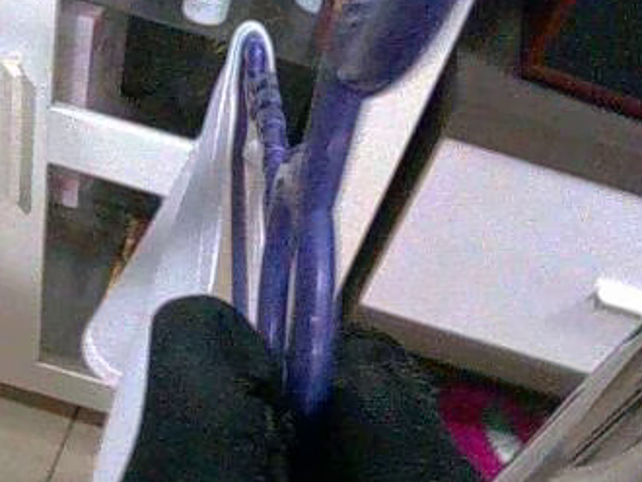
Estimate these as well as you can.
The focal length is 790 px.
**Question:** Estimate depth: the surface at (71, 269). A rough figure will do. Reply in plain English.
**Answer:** The distance from the camera to the surface at (71, 269) comes out to 86 cm.

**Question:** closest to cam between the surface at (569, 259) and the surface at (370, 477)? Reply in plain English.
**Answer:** Between the surface at (569, 259) and the surface at (370, 477), the one that comes first in depth is the surface at (370, 477).

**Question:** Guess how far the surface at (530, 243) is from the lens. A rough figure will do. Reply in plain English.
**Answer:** From the lens, the surface at (530, 243) is about 74 cm away.

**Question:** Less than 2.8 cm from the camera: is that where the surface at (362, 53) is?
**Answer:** No.

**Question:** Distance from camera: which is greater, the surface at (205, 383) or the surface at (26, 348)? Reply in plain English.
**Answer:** Comparing the surface at (205, 383) with the surface at (26, 348), the object at greater depth is the surface at (26, 348).

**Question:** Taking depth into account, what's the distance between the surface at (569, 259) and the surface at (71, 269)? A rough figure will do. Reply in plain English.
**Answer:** The surface at (569, 259) and the surface at (71, 269) sit about 52 cm from each other.

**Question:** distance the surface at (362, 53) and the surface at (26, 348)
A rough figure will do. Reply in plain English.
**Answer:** Between the surface at (362, 53) and the surface at (26, 348), the distance is 91 cm.

